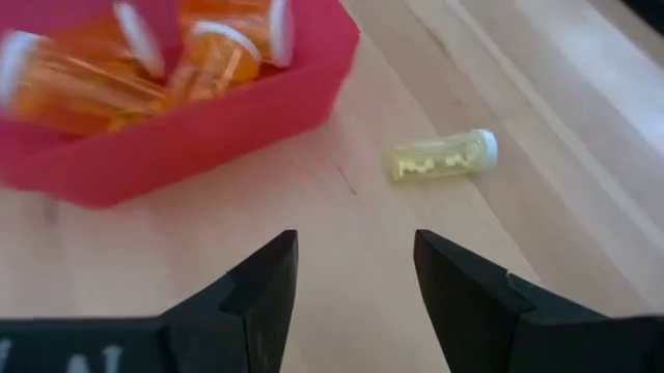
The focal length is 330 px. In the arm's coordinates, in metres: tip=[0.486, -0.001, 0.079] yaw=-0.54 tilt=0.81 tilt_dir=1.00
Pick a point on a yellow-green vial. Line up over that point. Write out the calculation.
Yellow-green vial: at (458, 154)
Spot straight below the gripper: (345, 286)
Offset right in the picture ~ 0.071 m
Offset up in the picture ~ 0.078 m
Picture right, in the arm's axes = (cos(yaw), sin(yaw)) = (cos(-0.54), sin(-0.54)) = (0.858, -0.514)
Picture up, in the arm's axes = (-sin(yaw), cos(yaw)) = (0.514, 0.858)
Move = offset right * picture right + offset up * picture up = 0.071 * (0.858, -0.514) + 0.078 * (0.514, 0.858) = (0.101, 0.030) m
Goal = tip + move = (0.486, -0.001) + (0.101, 0.030) = (0.587, 0.029) m
Distance to move = sqrt(0.101**2 + 0.030**2) = 0.105 m
Already lined up (within 0.02 m)? 0.105 >= 0.02, so no
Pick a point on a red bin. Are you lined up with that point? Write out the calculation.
Red bin: at (93, 171)
Spot straight below the gripper: (345, 286)
Offset right in the picture ~ -0.123 m
Offset up in the picture ~ 0.044 m
Picture right, in the arm's axes = (cos(yaw), sin(yaw)) = (cos(-0.54), sin(-0.54)) = (0.858, -0.514)
Picture up, in the arm's axes = (-sin(yaw), cos(yaw)) = (0.514, 0.858)
Move = offset right * picture right + offset up * picture up = -0.123 * (0.858, -0.514) + 0.044 * (0.514, 0.858) = (-0.083, 0.101) m
Goal = tip + move = (0.486, -0.001) + (-0.083, 0.101) = (0.403, 0.100) m
Distance to move = sqrt((-0.083)**2 + 0.101**2) = 0.131 m
Lined up (within 0.02 m)? 0.131 >= 0.02, so no
